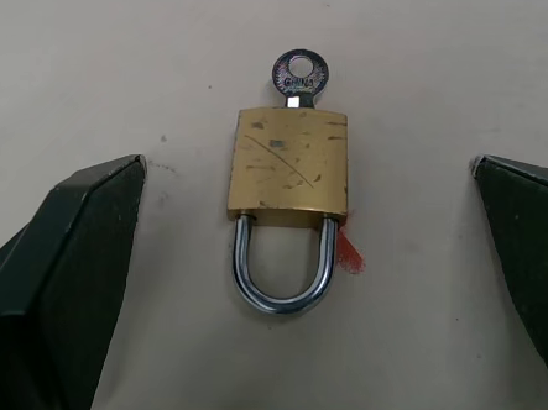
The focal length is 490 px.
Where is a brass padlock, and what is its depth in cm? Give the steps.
Position in the image: (290, 147)
Endpoints: (230, 181), (346, 181)
Apparent size = 346 - 230 = 116 px
True size ≈ 2.2 cm
Depth = focal length * true size / apparent size = 490 * 2.2 / 116 = 9.3 cm
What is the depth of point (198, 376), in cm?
8.7
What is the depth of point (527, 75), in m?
0.111
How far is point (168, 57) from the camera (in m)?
0.117
